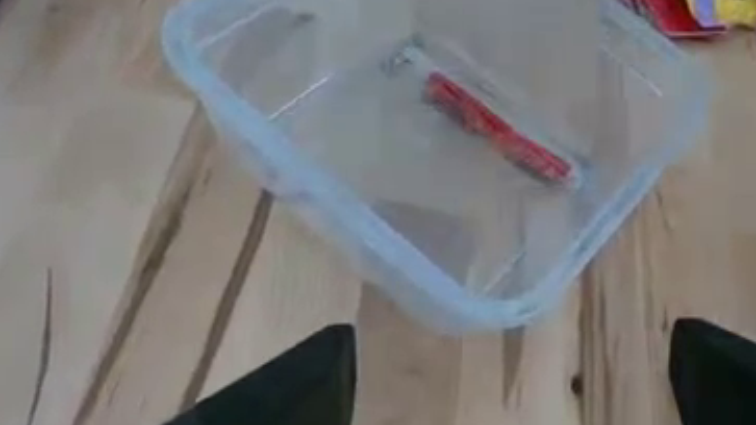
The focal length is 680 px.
Estimate the distance between the camera and the single red candy at pixel (496,128).
Answer: 0.335 meters
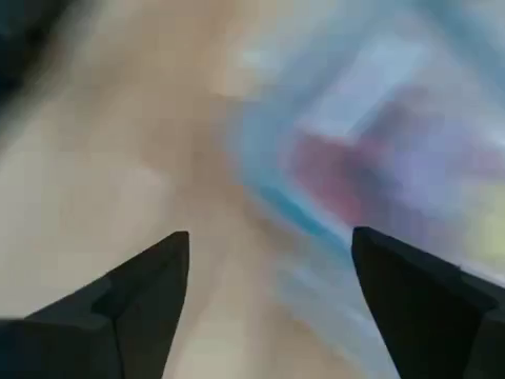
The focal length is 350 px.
Estimate the distance between the camera and the tub at pixel (411,167).
Answer: 0.278 meters
